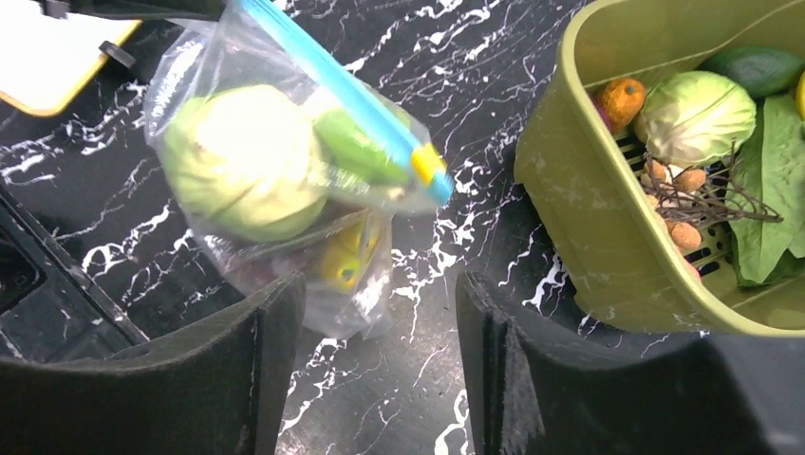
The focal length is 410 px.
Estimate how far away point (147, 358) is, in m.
0.069
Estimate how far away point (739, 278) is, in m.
0.398
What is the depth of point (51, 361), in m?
0.348
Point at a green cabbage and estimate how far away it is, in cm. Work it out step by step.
Location: (694, 120)
Edges: (667, 78), (722, 157)
Apparent size = √((722 − 667)² + (157 − 78)²) = 96 px
Physical size ≈ 9.4 cm
Distance from the camera = focal length × physical size ÷ apparent size = 410 × 9.4 ÷ 96 = 40.1 cm
